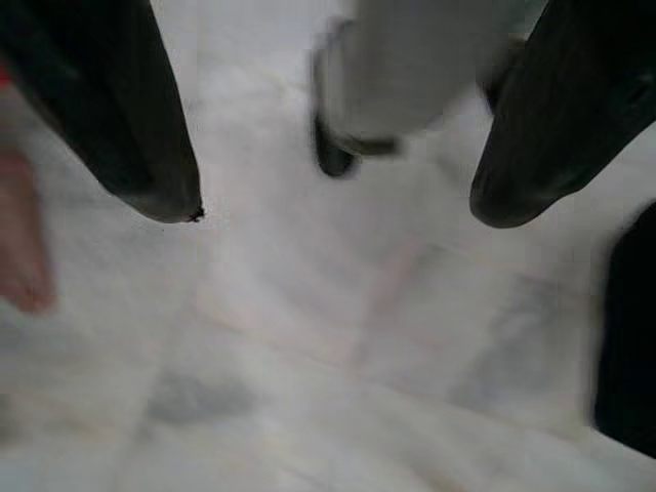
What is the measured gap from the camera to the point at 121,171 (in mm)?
68

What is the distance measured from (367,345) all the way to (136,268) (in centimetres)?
36.3

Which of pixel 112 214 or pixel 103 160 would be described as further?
pixel 112 214

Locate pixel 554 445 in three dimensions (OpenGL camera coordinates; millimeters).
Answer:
(438, -371, -776)

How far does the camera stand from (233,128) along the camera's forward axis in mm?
571

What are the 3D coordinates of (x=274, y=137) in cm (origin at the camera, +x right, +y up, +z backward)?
(-7.4, 16.2, -57.7)

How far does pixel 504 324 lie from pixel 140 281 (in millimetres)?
581

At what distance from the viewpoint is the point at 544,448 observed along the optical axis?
2.533 ft

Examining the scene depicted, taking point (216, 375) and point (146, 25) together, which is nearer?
point (146, 25)

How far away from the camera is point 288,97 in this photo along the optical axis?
0.571 metres

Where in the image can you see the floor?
(306,390)

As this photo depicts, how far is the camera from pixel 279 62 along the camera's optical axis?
1.847 feet

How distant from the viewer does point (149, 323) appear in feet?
1.994

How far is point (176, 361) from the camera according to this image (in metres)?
0.613

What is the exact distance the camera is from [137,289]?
60.3cm

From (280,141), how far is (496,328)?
1.496 ft

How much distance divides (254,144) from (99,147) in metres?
0.535
